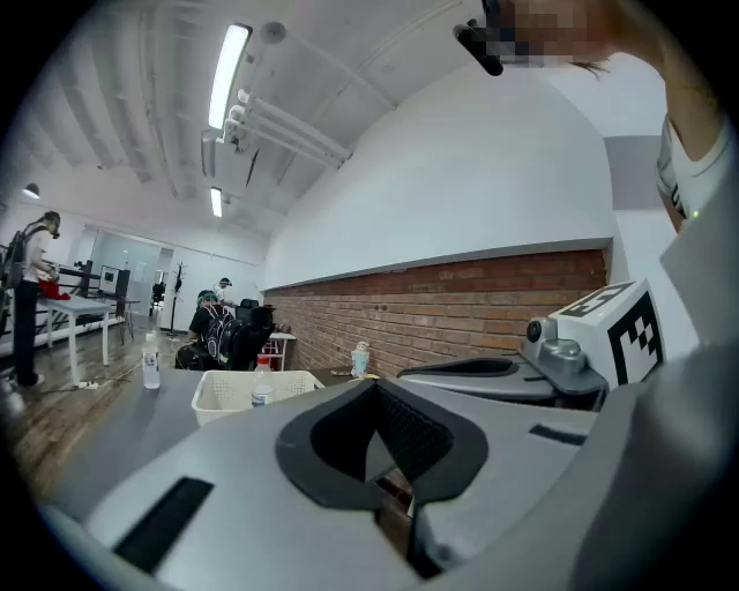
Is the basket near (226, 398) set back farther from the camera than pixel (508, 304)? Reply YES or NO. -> NO
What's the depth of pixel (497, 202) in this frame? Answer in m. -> 0.569 meters
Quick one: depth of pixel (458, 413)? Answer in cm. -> 6.0 centimeters
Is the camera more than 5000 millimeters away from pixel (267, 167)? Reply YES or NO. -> NO
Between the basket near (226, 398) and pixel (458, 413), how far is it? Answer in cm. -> 70.7 centimeters
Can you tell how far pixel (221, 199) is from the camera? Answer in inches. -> 96.7 inches
